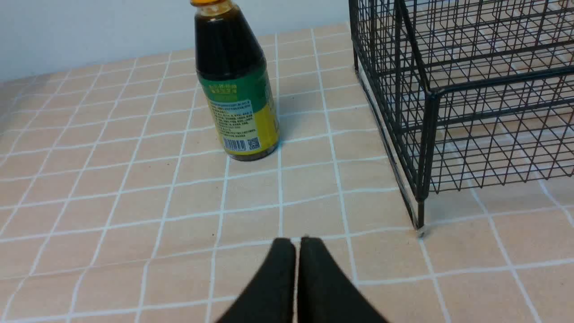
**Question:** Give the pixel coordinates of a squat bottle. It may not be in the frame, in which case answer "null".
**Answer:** (236, 85)

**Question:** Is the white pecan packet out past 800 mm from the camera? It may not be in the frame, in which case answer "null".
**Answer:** null

